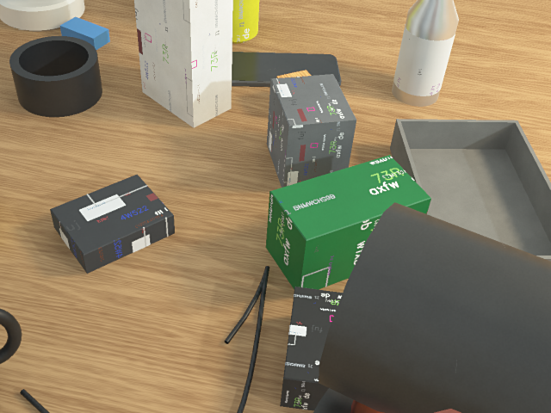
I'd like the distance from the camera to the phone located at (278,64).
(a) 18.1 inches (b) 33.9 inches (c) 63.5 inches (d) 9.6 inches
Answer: (b) 33.9 inches
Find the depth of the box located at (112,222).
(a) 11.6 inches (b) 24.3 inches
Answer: (b) 24.3 inches
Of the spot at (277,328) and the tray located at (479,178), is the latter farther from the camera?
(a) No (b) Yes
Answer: (b) Yes
